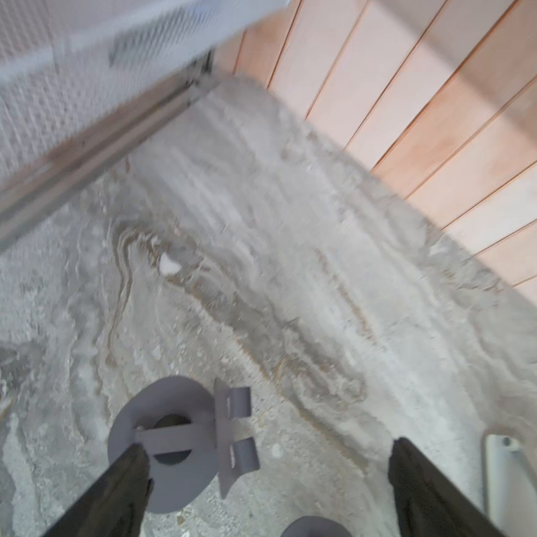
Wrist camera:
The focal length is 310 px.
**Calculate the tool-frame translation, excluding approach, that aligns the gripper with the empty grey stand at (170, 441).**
left by 7.2 cm, down by 11.9 cm

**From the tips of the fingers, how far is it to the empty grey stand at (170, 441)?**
17.1 cm

